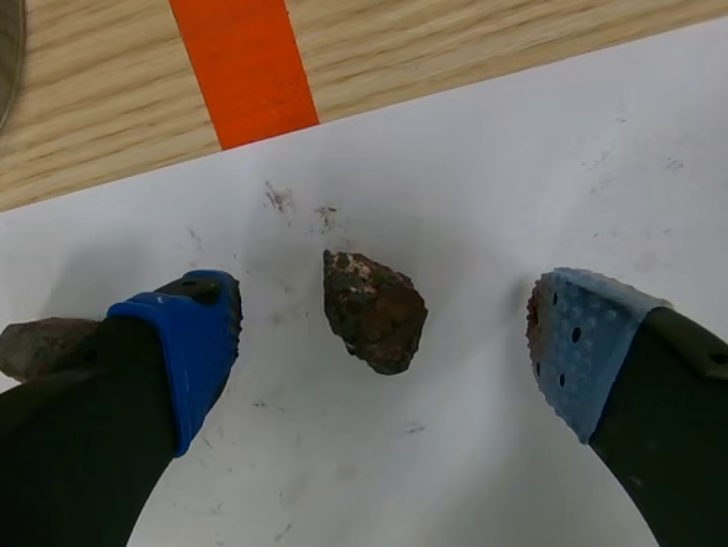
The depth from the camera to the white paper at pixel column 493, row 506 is 14.4 centimetres.
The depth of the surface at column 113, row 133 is 11.1 centimetres.
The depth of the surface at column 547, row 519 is 14.6 centimetres.
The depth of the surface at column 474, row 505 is 14.4 centimetres.
